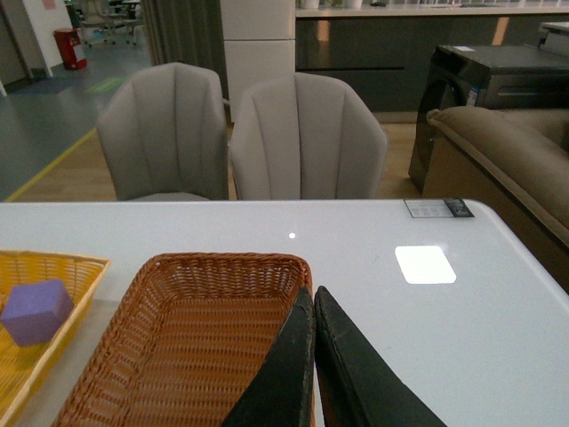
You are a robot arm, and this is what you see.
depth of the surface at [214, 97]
114.7 centimetres
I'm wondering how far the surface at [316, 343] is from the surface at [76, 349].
51.2 centimetres
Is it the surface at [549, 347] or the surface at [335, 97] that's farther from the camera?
The surface at [335, 97]
